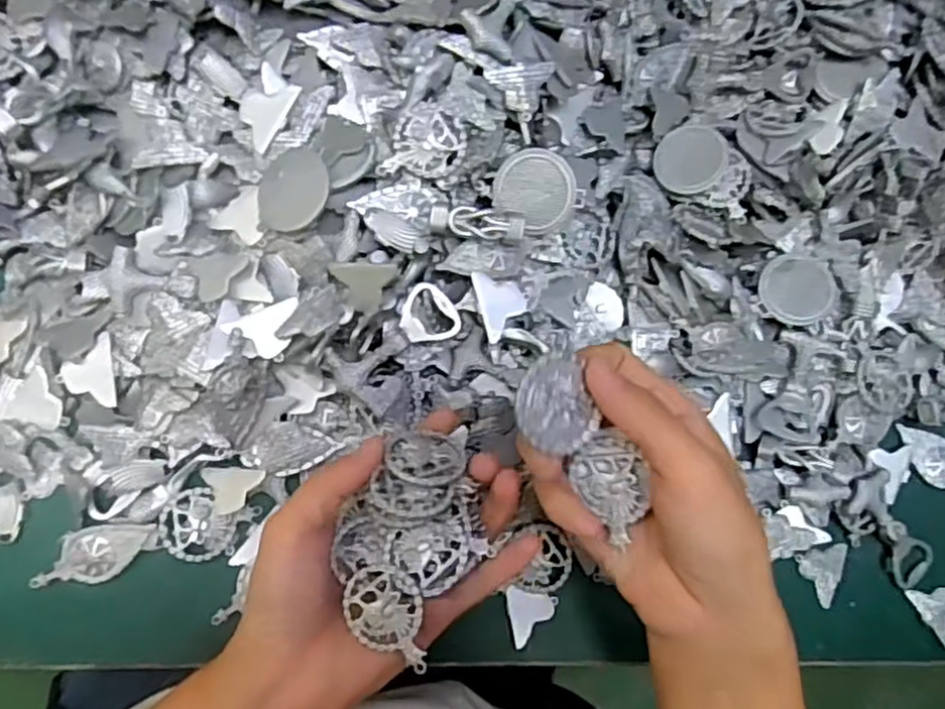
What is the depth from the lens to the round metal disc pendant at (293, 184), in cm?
34.7
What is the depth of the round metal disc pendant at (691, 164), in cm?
41.2
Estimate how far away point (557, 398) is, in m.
0.268
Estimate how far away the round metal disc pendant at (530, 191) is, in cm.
35.7
